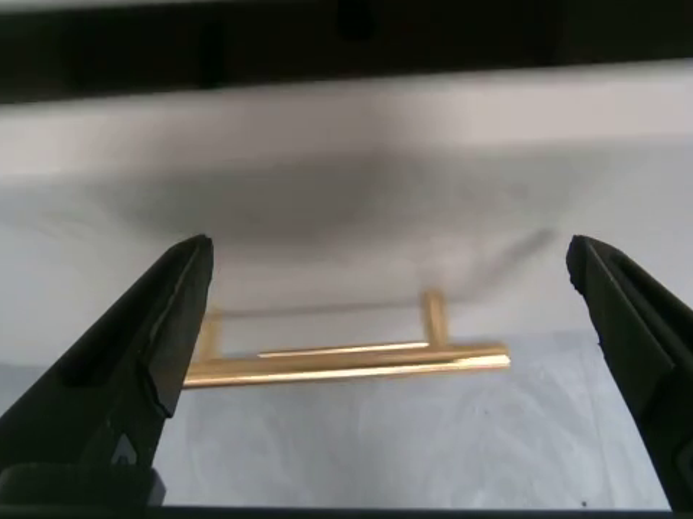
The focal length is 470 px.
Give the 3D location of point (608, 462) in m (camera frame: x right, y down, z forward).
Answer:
(0.322, 0.250, 0.571)

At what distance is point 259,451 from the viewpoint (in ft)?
2.059

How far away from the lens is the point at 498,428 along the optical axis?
1.964ft

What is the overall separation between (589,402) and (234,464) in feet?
1.540

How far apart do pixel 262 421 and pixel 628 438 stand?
469 millimetres

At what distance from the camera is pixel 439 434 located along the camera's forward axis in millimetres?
607

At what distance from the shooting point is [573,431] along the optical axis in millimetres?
586

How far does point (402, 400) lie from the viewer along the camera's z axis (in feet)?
2.056

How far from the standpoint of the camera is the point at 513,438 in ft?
1.945

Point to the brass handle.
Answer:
(347, 353)

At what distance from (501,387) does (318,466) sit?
261 millimetres

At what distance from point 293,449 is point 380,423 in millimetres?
119

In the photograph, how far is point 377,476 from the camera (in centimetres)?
60.0

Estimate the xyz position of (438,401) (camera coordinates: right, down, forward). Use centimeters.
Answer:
(12.1, 18.7, 62.1)

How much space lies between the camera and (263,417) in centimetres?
64.0
